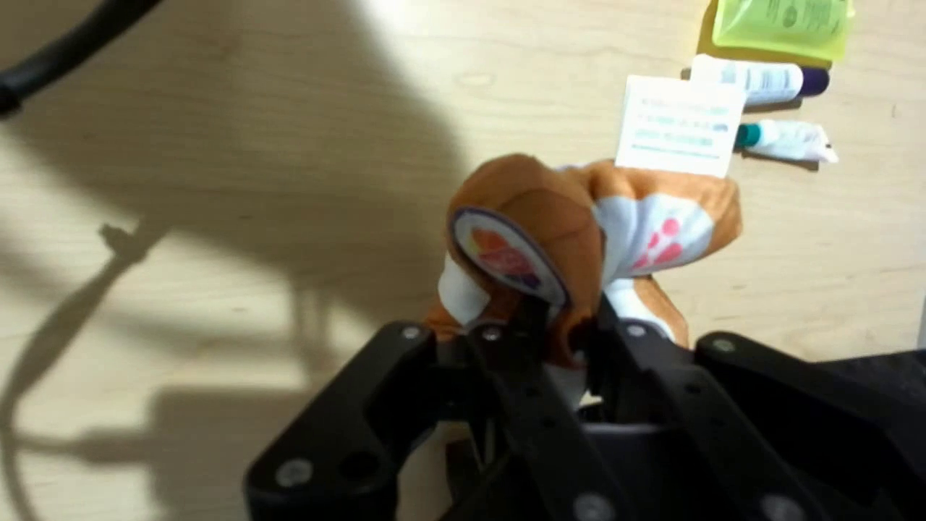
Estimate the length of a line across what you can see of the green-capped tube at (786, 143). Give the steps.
Real size ≈ 2.2 cm
Edge pixels: (785, 160), (789, 120)
Size in pixels = √((789 − 785)² + (160 − 120)²) = 40 px
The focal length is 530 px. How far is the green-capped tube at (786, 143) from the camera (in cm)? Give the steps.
Distance = focal length × real size / size in pixels = 530 × 2.2 / 40 = 29.1 cm
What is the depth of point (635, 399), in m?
0.12
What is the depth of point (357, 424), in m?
0.10
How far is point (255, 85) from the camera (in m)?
0.21
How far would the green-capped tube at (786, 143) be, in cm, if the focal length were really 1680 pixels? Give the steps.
Distance = focal length × real size / size in pixels = 1680 × 2.2 / 40 = 92.4 cm
